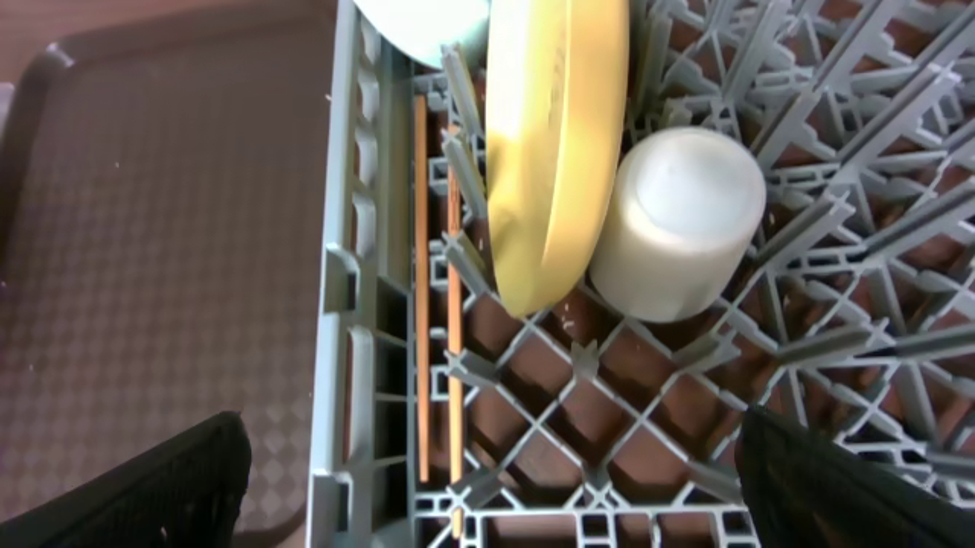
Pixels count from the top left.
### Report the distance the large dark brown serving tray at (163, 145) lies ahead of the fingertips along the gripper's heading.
Close to 0.317 m.

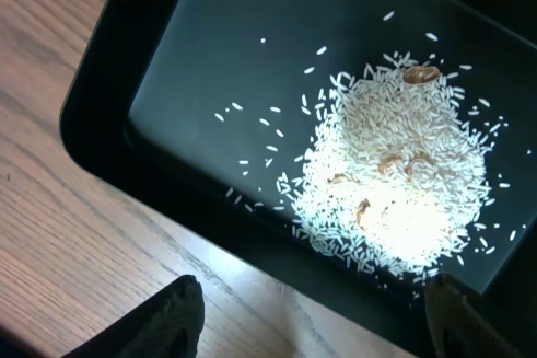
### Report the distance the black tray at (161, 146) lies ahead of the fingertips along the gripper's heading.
Close to 0.134 m.

